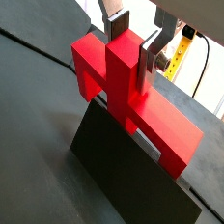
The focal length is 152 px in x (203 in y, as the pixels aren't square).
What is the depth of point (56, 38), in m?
0.43
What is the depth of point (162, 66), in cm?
11.2
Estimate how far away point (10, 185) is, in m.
0.09
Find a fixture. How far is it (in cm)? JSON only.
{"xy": [121, 175], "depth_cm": 13.6}
